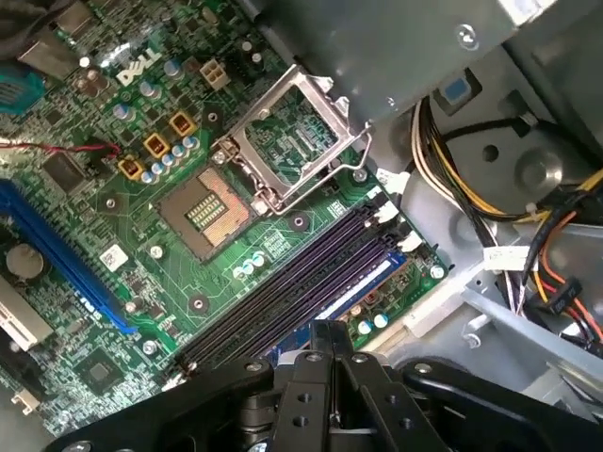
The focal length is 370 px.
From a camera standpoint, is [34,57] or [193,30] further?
[193,30]

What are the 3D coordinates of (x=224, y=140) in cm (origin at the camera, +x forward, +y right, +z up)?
(19.8, -4.1, 4.8)

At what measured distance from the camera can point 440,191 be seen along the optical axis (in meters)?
0.217

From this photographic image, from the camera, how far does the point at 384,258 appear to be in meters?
0.203

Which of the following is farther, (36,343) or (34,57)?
(36,343)

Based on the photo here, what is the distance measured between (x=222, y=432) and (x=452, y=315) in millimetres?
176

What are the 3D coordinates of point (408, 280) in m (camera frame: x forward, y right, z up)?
(0.216, 0.062, -0.029)

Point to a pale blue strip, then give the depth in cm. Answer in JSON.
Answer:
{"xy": [363, 282], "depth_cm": 19.4}

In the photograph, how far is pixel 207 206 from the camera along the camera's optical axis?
0.208m

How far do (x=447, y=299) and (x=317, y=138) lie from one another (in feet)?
0.401

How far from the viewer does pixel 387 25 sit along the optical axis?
10.5 centimetres

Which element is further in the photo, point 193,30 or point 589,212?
point 193,30

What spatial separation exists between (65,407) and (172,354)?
72 millimetres

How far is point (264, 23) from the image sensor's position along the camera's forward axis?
201 mm

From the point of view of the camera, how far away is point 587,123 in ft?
0.661

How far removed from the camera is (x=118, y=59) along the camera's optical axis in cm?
19.9

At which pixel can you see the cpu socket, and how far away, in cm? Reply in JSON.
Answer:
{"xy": [283, 142], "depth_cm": 20.6}

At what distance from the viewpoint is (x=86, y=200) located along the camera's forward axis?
20.6cm

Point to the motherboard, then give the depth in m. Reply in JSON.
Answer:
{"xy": [105, 282], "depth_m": 0.211}

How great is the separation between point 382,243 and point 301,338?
0.225 feet
